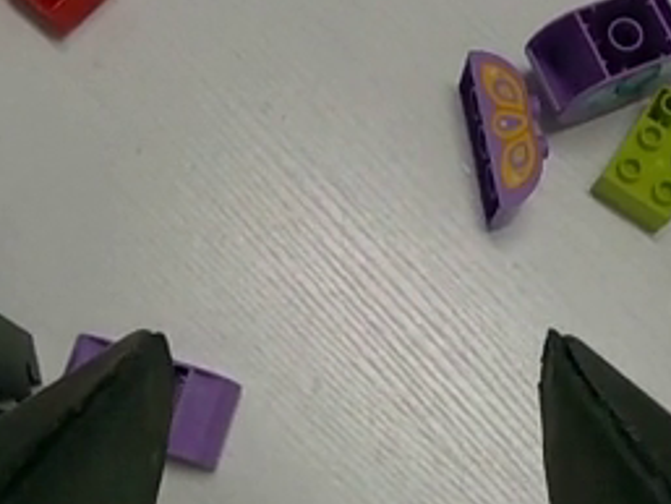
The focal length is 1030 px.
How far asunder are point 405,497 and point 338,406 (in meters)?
0.042

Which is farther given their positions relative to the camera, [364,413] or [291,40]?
[291,40]

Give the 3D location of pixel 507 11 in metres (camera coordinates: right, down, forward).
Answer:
(0.073, -0.101, 0.426)

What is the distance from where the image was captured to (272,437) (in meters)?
0.381

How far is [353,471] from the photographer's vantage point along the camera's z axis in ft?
1.240

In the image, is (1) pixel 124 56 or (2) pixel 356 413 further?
(1) pixel 124 56

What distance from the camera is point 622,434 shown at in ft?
0.341

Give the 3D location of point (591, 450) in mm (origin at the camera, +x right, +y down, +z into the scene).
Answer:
(29, 23, 116)

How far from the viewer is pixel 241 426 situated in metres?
0.382

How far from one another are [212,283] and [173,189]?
0.135 ft

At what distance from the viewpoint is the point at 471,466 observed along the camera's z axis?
1.241ft

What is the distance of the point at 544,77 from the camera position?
391mm

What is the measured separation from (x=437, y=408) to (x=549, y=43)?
146 mm

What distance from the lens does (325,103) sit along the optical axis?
16.33 inches

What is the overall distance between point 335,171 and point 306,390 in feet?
0.287

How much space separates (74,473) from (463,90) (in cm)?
32.2

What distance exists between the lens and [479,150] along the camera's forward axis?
400mm

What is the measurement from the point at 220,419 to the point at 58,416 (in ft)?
0.857

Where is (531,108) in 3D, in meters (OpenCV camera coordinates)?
(0.074, -0.054, 0.384)

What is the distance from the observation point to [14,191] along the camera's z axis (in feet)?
1.328
